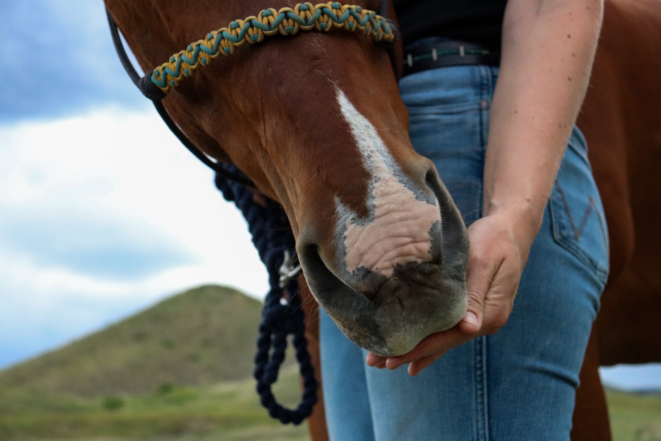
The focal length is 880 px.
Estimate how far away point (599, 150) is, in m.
1.002
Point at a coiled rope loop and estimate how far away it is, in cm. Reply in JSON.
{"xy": [275, 309], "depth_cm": 96.1}
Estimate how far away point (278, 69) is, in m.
0.700
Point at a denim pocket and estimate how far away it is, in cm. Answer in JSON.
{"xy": [579, 211], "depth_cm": 81.7}
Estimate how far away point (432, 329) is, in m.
0.653
